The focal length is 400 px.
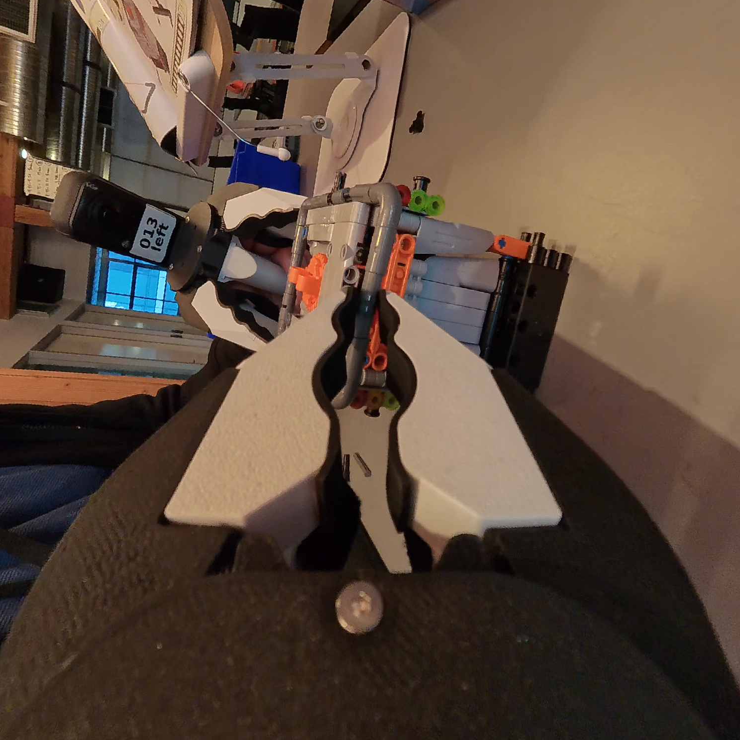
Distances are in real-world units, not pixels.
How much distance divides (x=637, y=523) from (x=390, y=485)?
0.042 m

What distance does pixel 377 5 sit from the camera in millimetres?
407

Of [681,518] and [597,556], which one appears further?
[681,518]

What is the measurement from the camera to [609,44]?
16.9cm

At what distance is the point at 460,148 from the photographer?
0.262m

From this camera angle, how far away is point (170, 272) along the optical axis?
0.310 meters

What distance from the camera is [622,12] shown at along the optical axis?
0.164 meters

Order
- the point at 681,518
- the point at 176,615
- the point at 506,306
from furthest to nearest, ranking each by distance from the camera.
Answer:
the point at 506,306 → the point at 681,518 → the point at 176,615

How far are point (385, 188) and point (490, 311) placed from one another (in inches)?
3.04

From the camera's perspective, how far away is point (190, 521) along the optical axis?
6.5 cm

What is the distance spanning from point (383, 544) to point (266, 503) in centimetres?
27.3

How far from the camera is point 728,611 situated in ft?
0.433

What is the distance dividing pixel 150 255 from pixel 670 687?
1.137 feet

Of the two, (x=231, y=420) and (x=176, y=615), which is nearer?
(x=176, y=615)

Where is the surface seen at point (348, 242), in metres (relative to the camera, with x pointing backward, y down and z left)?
(-0.151, -0.051, 0.009)

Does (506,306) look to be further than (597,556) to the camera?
Yes

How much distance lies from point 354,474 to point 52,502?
258 mm

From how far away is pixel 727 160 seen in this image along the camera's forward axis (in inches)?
5.19

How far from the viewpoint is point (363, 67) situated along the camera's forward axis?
365 mm

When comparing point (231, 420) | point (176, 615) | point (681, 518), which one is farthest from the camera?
point (681, 518)

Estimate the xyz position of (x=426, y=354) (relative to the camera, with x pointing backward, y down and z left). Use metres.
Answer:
(-0.099, -0.005, -0.014)

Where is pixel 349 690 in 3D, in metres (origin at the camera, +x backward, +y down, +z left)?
(-0.047, 0.034, 0.002)
